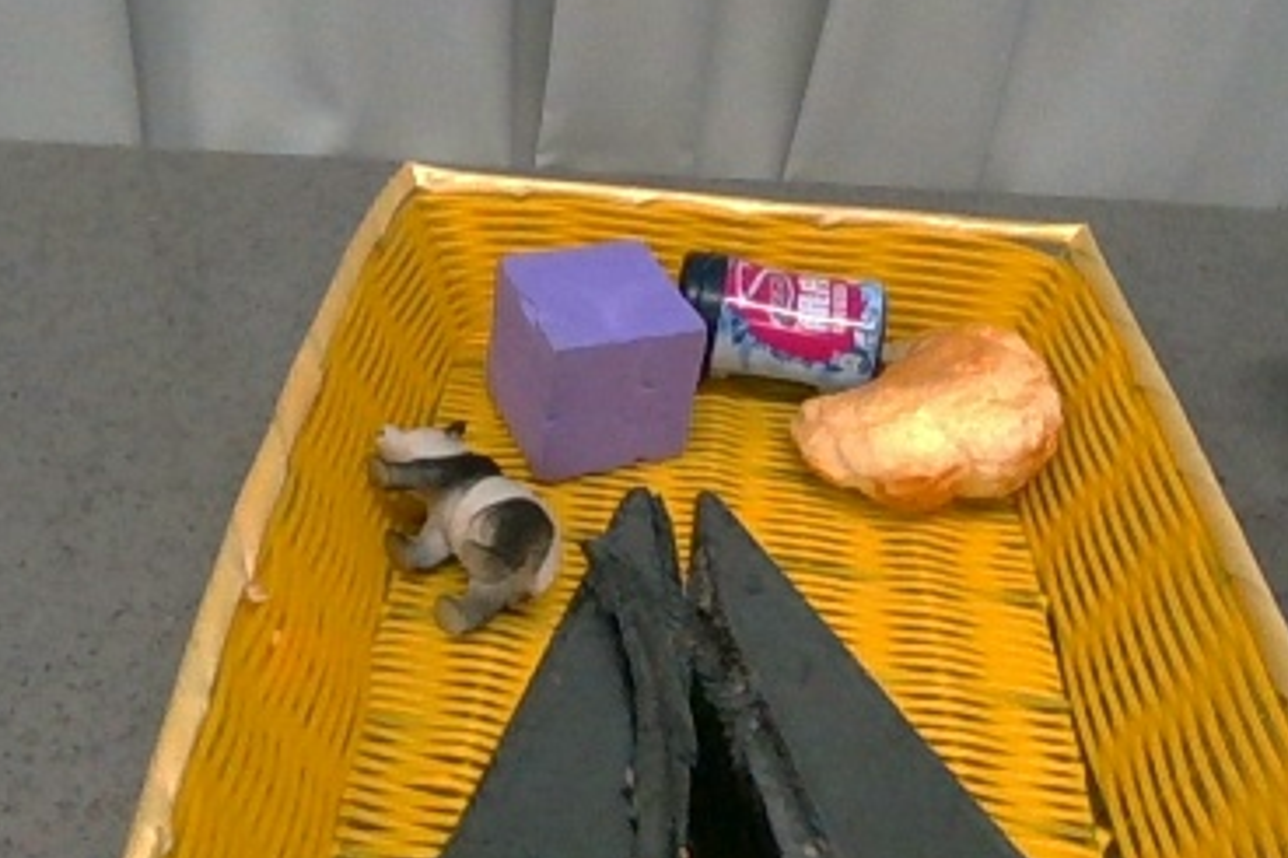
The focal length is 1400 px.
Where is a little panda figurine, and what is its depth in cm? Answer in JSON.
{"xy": [491, 520], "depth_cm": 42.6}
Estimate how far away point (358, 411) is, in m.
0.473
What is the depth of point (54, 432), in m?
0.518
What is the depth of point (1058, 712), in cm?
42.5
